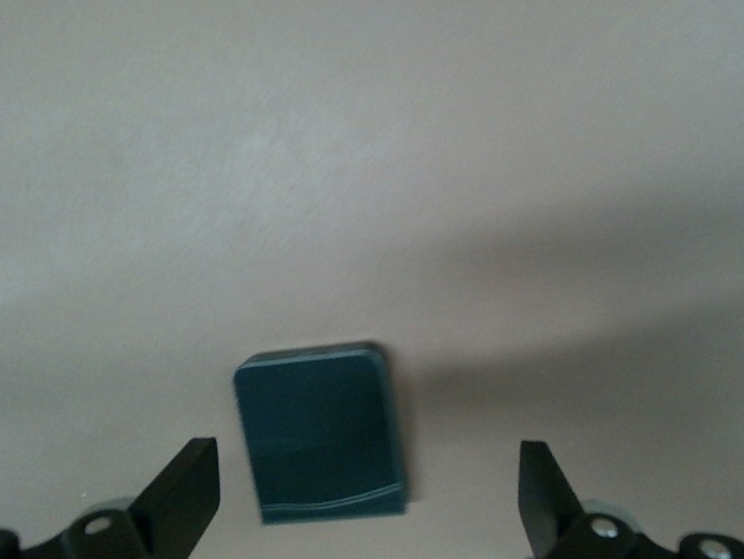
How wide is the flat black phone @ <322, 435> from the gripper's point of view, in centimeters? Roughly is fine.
7 cm.
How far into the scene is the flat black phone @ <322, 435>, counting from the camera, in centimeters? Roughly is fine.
24 cm.
